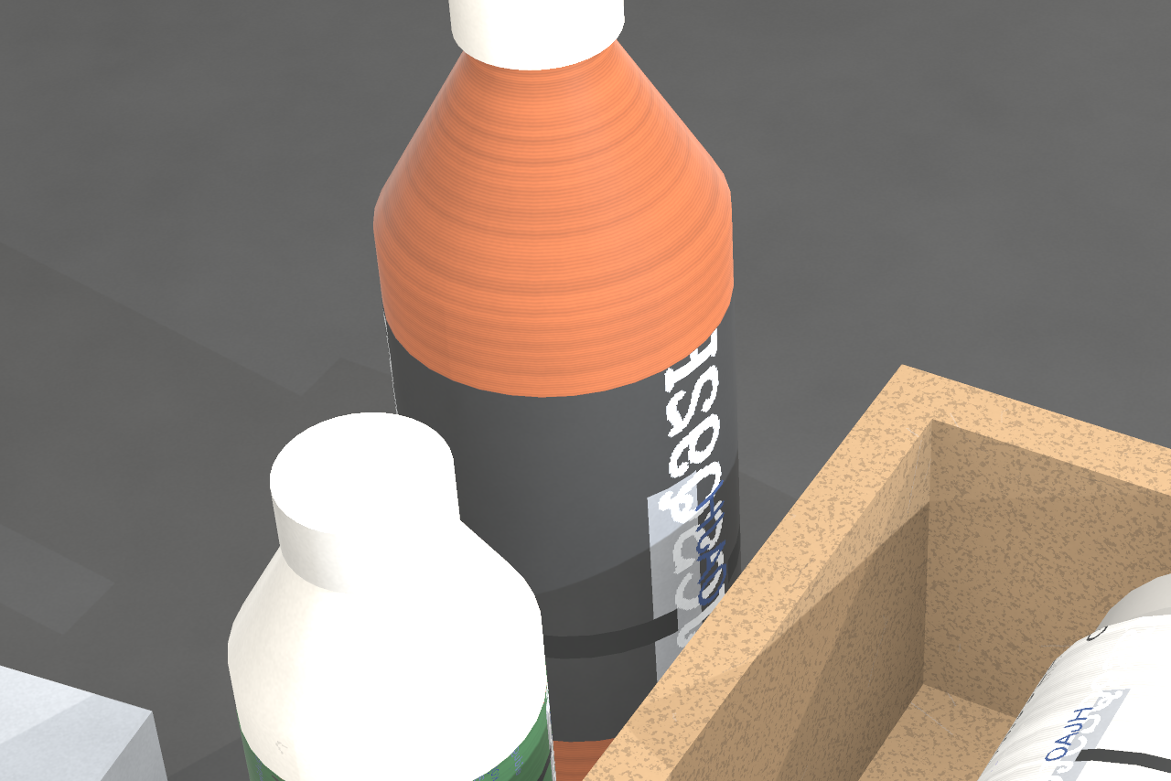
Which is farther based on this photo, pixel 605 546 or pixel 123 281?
pixel 123 281

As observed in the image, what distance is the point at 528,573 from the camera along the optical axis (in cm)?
52.5

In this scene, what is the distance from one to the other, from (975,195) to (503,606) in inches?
11.11

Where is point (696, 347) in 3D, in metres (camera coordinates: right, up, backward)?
(0.020, 0.008, -0.504)

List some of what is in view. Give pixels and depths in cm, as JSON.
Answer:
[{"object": "bottle", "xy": [573, 343], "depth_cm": 48.8}]

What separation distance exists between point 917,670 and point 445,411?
0.124m

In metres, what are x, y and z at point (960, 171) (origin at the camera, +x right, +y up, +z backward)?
(0.097, 0.056, -0.721)

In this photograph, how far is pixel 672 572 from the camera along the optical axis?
53.2 centimetres

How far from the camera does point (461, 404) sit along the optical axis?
504mm

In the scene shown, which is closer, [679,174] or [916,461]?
[679,174]

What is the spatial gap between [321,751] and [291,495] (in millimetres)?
43

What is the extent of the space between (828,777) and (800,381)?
0.466ft

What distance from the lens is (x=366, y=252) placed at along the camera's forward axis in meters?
0.707

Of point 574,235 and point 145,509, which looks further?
point 145,509

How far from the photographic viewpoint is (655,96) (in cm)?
49.6

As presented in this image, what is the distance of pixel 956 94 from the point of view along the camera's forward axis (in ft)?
2.452

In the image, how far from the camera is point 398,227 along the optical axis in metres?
0.498

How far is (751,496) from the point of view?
0.630 m
